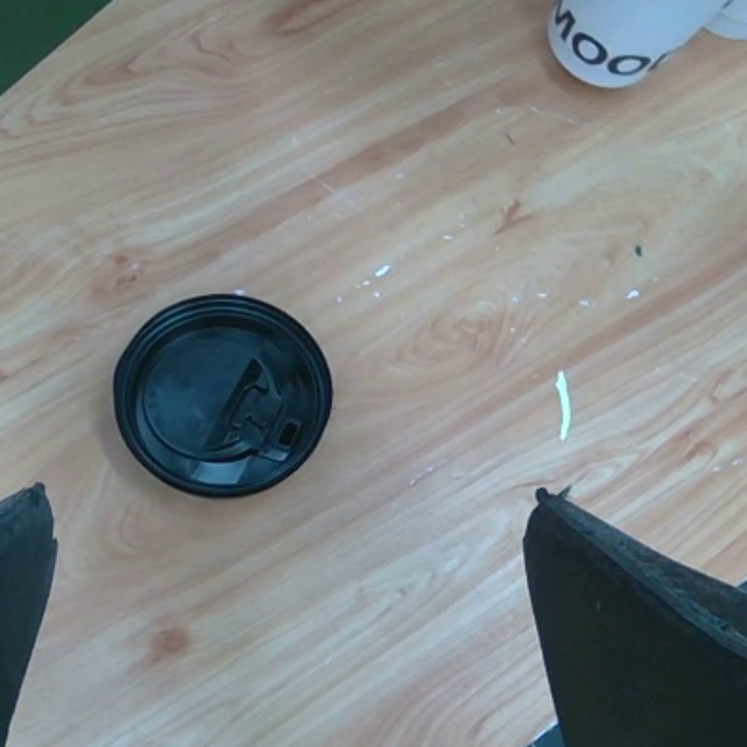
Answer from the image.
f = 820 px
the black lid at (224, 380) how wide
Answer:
Roughly 9.2 centimetres.
